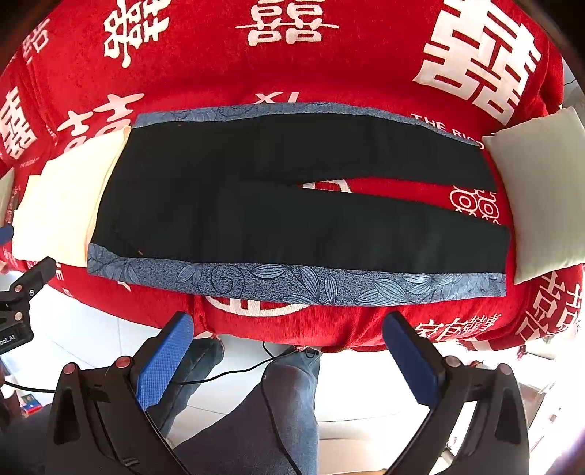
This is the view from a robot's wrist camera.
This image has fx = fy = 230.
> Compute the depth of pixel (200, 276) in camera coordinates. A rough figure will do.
0.34 m
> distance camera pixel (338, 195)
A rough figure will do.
0.35 m
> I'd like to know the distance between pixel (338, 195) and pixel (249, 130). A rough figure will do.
0.22 m
